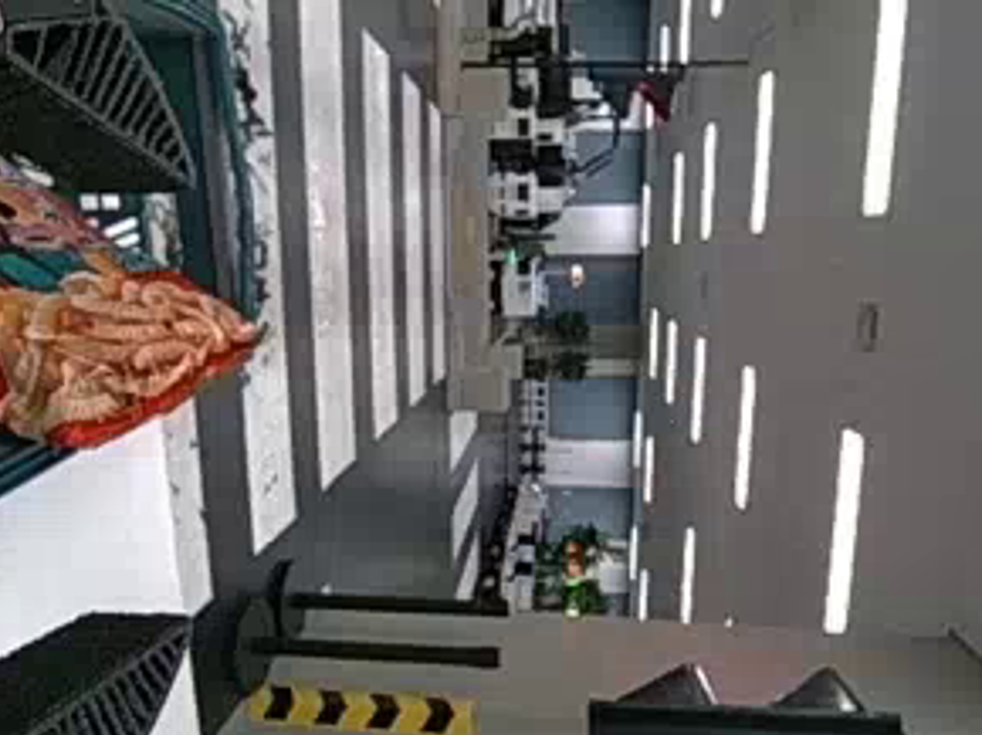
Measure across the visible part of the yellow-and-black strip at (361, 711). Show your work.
True span ≈ 77.7 cm
Edges: (252, 702), (471, 721)
Span in pixels = √((471 − 252)² + (721 − 702)²) = 220 px
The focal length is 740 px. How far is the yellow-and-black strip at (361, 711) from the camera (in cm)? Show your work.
Depth = focal length × true span / span in pixels = 740 × 77.7 / 220 = 261.4 cm
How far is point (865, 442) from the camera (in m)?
3.922
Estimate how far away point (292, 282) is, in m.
2.959
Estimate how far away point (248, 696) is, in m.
2.555
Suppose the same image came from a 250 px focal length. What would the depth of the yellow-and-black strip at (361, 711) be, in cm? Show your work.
Depth = focal length × true span / span in pixels = 250 × 77.7 / 220 = 88.3 cm
